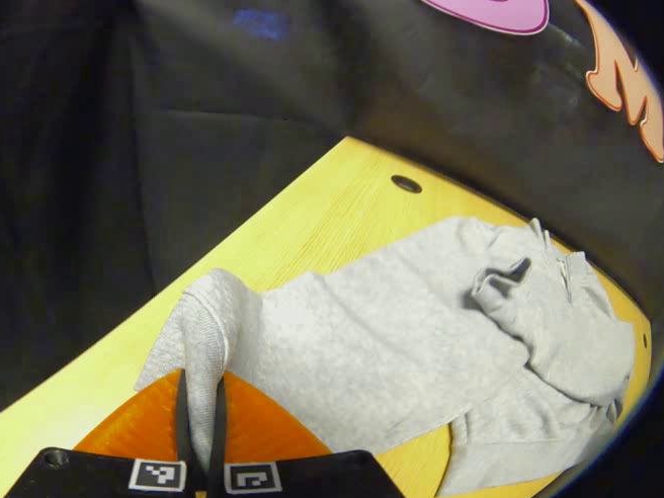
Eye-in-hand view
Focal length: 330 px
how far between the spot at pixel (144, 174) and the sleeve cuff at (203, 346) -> 598 mm.
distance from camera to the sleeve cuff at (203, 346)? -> 130 mm.
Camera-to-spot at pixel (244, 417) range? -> 97 mm.
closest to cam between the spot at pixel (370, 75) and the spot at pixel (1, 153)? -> The spot at pixel (1, 153).
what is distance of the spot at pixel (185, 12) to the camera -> 366 mm.
